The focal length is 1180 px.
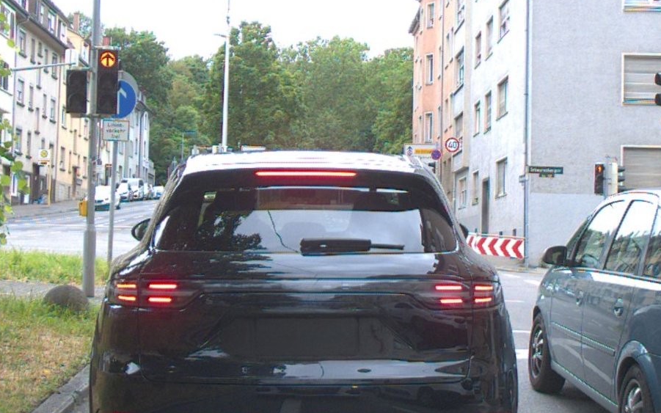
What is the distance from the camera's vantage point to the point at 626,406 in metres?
7.12

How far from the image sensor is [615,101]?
36333 millimetres

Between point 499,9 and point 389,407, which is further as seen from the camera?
point 499,9

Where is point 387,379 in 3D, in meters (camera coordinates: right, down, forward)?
(0.24, 0.68, 4.86)

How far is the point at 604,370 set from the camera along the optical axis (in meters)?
7.59

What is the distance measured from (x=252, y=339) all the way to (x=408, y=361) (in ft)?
2.10

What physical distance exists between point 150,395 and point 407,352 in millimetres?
1090

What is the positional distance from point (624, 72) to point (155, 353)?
3329 cm

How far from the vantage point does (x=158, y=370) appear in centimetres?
498

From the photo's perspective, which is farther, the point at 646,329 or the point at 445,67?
the point at 445,67

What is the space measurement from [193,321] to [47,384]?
368cm

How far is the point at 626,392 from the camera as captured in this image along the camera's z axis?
7.09 metres

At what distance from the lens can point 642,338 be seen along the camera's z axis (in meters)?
6.88

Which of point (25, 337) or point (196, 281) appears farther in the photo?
point (25, 337)

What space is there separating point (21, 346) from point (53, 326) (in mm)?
1304

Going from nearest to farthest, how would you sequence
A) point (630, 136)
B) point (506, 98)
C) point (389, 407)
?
point (389, 407) < point (630, 136) < point (506, 98)

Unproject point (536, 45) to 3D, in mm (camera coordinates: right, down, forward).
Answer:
(6353, -4715, 36442)

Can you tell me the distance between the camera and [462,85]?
51.5 meters

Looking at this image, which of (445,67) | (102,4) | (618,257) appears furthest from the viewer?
(445,67)

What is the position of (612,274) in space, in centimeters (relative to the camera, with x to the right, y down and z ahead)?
(180, 41, 759)

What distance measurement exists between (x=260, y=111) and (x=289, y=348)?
5685 centimetres

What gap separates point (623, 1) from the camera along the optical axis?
36.5 meters

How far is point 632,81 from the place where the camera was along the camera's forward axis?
36.4 metres
